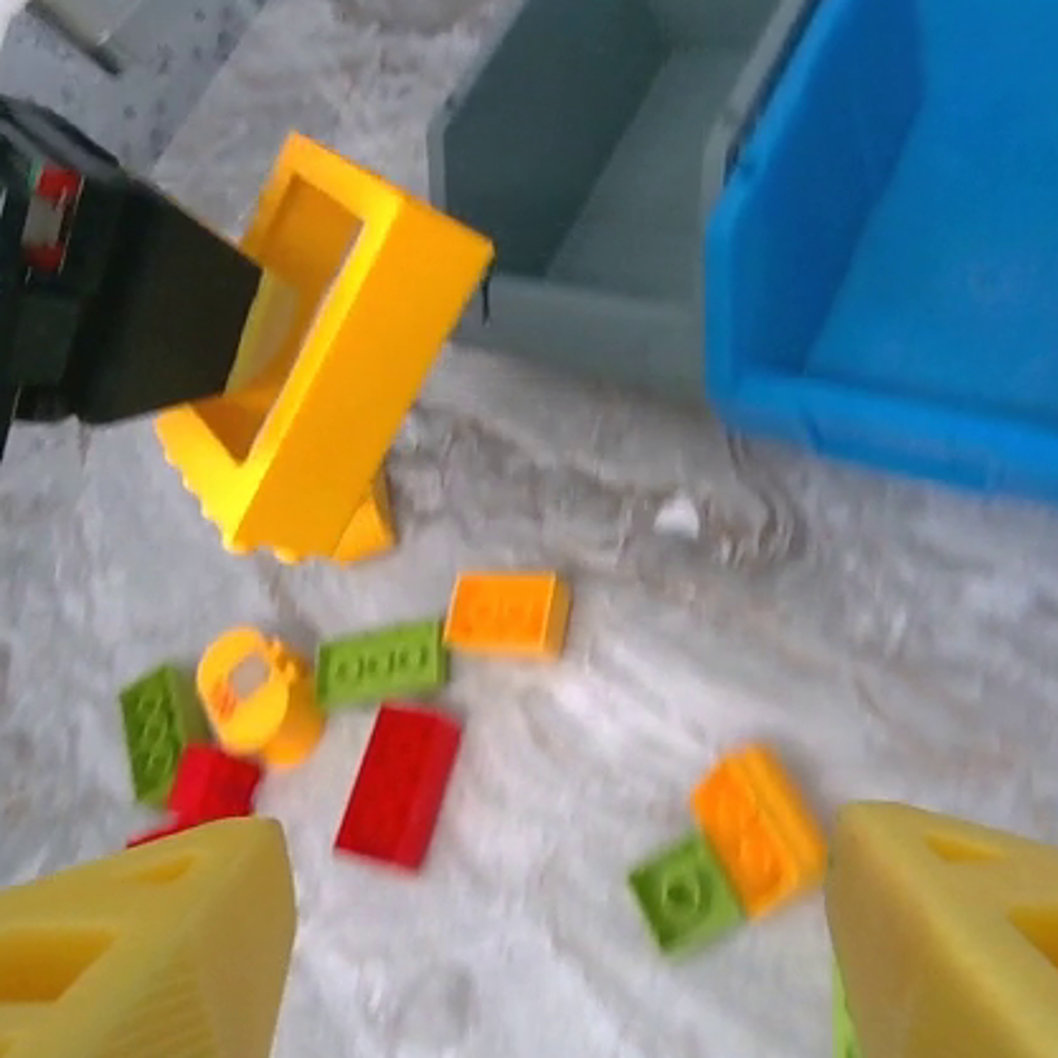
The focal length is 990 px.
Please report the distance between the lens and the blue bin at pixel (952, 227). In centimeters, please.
45.1

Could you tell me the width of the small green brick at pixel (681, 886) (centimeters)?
3.1

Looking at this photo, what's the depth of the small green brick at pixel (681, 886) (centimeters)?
34.6

